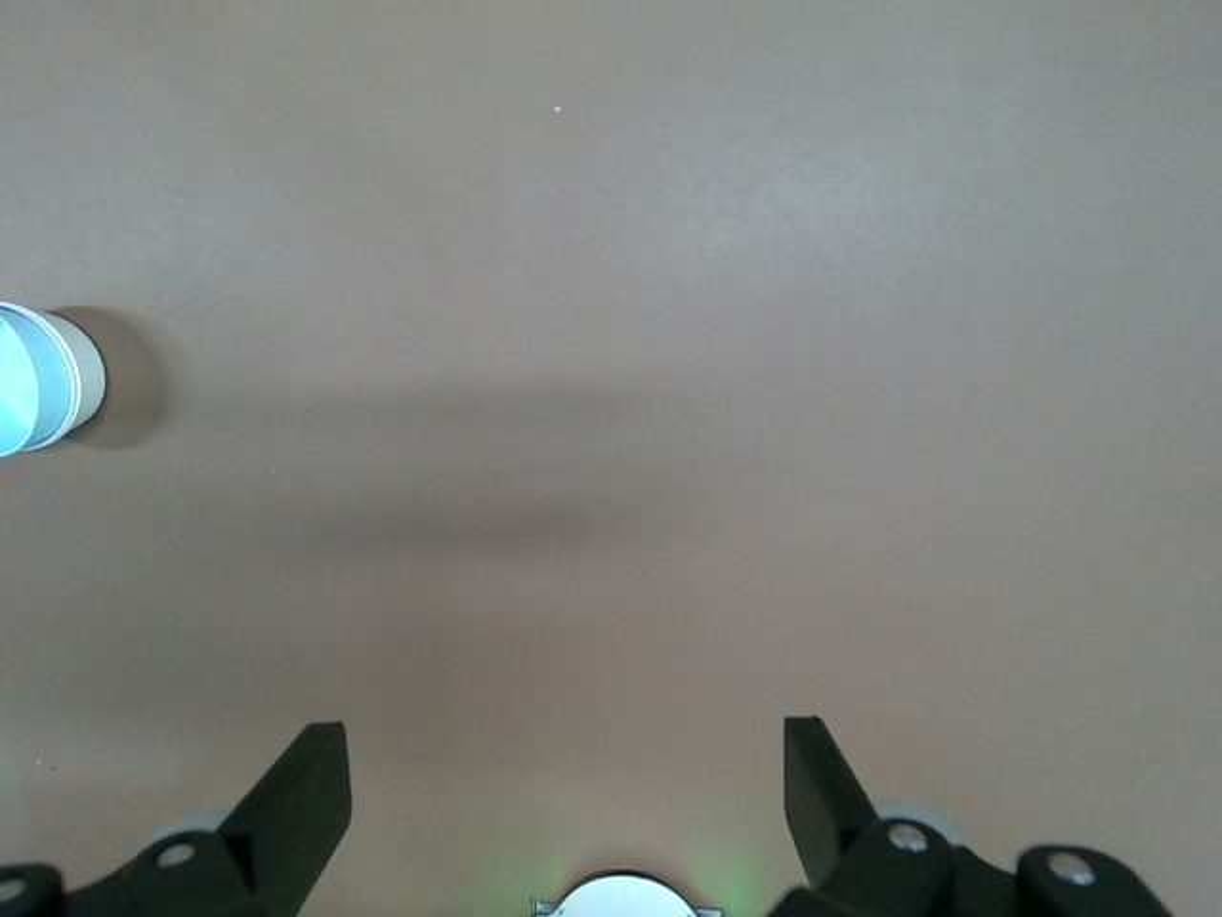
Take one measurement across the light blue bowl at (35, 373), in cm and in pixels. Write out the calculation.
Real size ≈ 9.1 cm
Edges: (38, 323), (38, 442)
Apparent size = 442 − 323 = 119 px
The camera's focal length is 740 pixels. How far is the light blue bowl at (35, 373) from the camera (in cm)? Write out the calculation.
Distance from the camera = focal length × real size ÷ apparent size = 740 × 9.1 ÷ 119 = 56.6 cm
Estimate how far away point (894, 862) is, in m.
0.098
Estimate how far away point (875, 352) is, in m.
0.584
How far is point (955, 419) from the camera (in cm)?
59.1
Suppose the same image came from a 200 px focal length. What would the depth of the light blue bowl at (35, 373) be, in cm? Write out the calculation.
Distance from the camera = focal length × real size ÷ apparent size = 200 × 9.1 ÷ 119 = 15.3 cm
